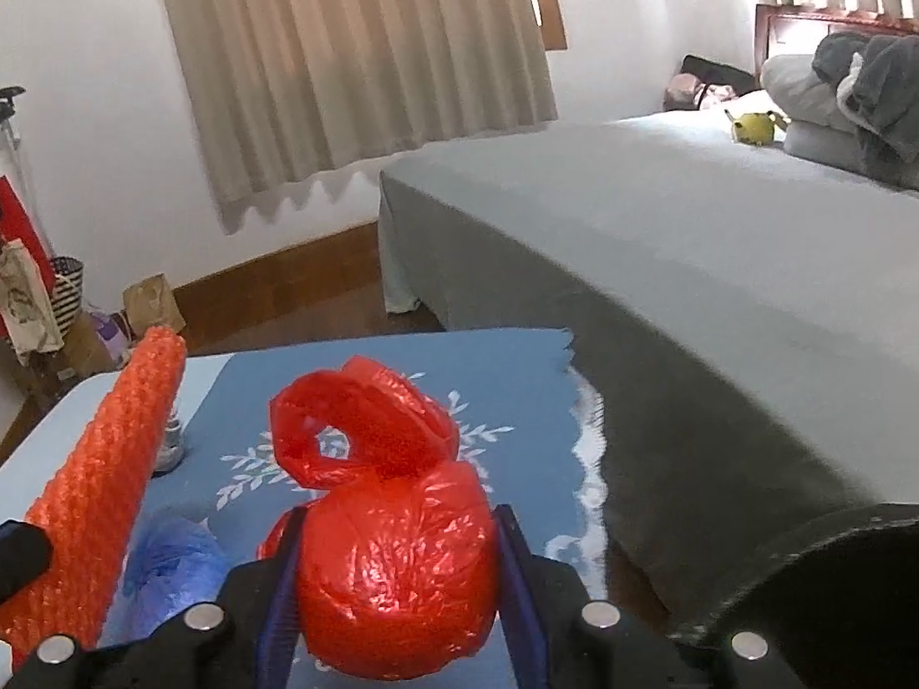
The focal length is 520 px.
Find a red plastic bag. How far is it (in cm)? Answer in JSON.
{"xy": [398, 566], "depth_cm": 9.6}
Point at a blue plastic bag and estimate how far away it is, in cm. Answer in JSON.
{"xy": [180, 566], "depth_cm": 25.2}
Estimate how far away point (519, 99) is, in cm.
200.1
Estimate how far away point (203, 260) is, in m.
2.100
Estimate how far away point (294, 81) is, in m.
1.771
